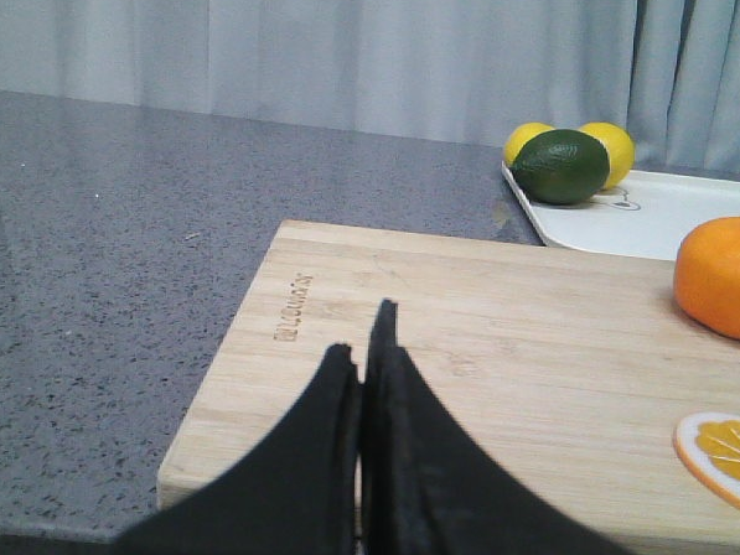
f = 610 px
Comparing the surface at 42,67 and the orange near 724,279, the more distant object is the surface at 42,67.
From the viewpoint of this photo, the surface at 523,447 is 22 centimetres away.
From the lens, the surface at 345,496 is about 8 centimetres away.
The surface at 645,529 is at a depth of 19 centimetres.
